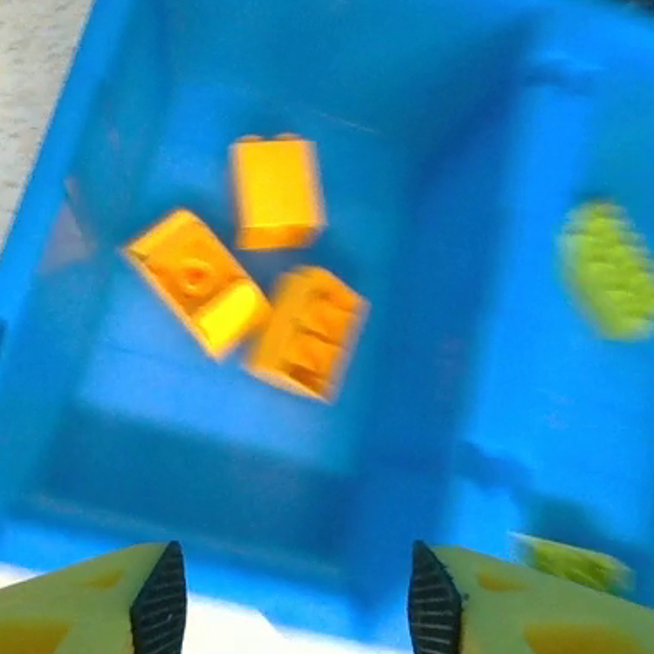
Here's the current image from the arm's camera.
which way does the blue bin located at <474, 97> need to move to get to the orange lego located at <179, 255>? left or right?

left

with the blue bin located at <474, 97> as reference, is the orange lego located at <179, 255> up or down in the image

down

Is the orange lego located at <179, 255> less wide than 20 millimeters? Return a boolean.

False

